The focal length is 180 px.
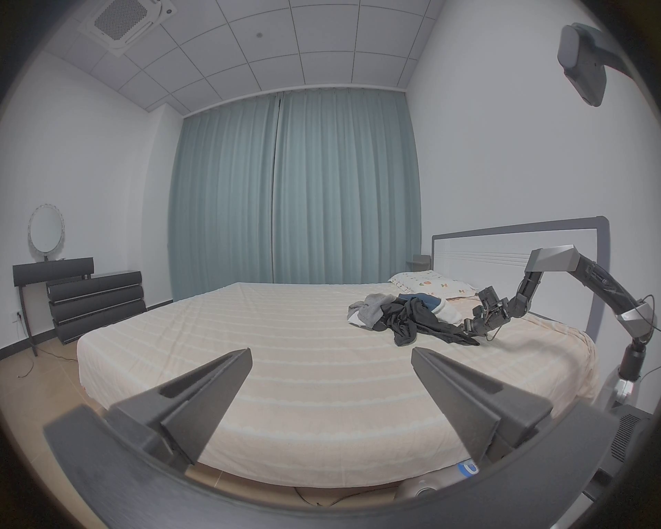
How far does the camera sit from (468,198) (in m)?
1.056

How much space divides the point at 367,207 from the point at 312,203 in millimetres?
606

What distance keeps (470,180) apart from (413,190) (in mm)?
903

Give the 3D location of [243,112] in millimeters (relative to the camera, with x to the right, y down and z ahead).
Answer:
(-1165, -2044, 1816)

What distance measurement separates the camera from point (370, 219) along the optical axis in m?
1.907

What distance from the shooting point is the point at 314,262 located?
6.395ft

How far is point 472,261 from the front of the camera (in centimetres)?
102.7

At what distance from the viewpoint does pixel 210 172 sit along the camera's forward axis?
1.894 meters

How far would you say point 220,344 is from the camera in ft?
1.744

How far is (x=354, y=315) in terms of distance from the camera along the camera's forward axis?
74.4 cm

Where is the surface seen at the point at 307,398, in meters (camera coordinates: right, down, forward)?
(-0.048, 0.296, 0.336)

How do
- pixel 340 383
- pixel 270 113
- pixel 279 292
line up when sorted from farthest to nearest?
pixel 270 113, pixel 279 292, pixel 340 383

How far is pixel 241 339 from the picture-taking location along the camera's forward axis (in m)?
0.579

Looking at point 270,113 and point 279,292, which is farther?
point 270,113

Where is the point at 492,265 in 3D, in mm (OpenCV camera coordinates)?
(978, 6, 844)

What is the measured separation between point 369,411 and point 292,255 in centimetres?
177.1

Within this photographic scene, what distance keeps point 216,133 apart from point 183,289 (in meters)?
2.196

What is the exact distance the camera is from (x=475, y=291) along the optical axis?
0.971 m

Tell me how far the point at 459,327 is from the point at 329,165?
1934 millimetres

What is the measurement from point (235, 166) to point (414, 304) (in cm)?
235.9

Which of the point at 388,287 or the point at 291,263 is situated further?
the point at 291,263

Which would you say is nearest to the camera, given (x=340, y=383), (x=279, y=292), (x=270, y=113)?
(x=340, y=383)
